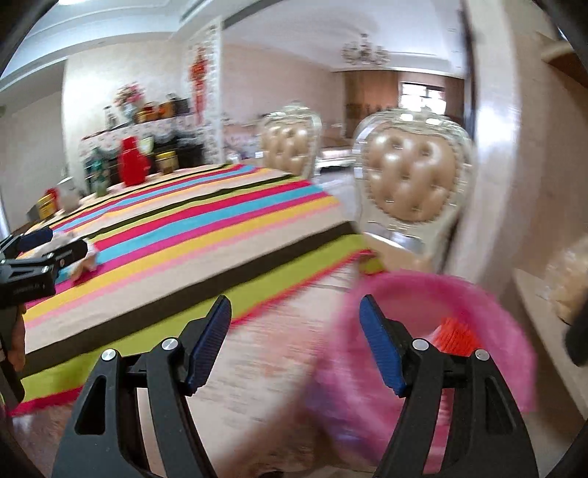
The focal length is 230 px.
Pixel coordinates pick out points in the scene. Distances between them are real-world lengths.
Q1. dist the point at (165, 364) to the point at (289, 369)?
A1. The distance of the point at (165, 364) from the point at (289, 369) is about 13.8 centimetres.

Q2. dist the point at (307, 356) to the point at (381, 75)?
A2. The distance of the point at (307, 356) from the point at (381, 75) is about 569.2 centimetres.

Q3. dist the point at (368, 145) to the point at (366, 151)?
A3. The distance of the point at (368, 145) from the point at (366, 151) is about 3.0 centimetres.

Q4. Depth reading at the point at (289, 369)?
A4. As far as I can tell, the point at (289, 369) is 17.6 centimetres from the camera.

